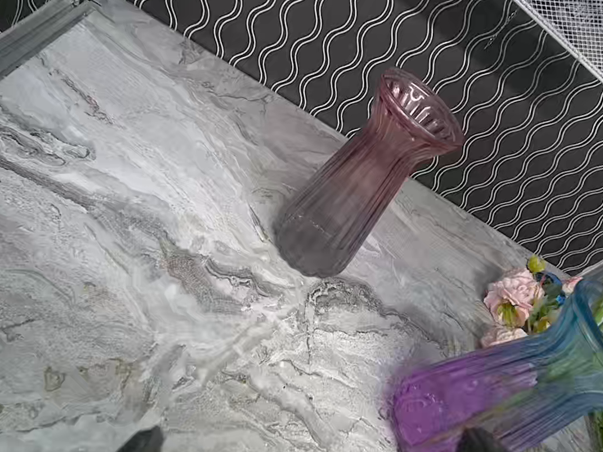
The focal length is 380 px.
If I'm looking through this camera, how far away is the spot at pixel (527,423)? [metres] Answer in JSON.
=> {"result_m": 0.284}
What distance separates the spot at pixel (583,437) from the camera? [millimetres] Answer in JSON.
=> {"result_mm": 538}
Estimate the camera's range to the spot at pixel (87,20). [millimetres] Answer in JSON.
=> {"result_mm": 538}
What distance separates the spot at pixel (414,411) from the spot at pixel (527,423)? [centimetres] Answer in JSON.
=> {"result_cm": 10.6}
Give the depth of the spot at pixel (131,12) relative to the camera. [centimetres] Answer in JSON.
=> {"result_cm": 60.2}
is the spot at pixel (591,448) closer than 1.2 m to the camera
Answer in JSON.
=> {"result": true}
